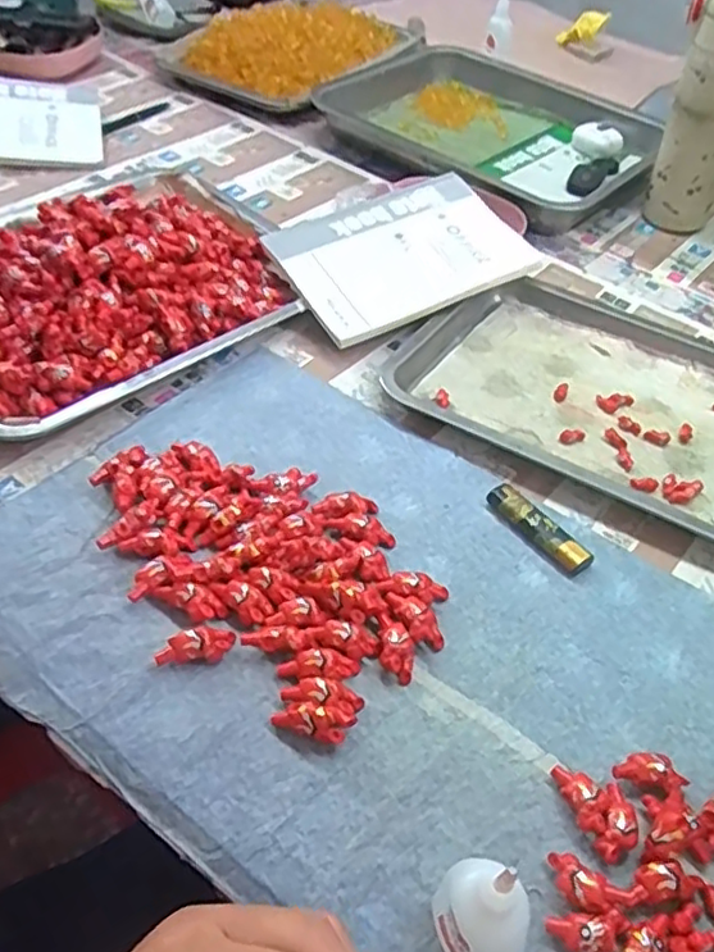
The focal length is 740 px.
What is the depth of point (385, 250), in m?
0.63
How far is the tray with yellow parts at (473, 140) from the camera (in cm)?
85.2
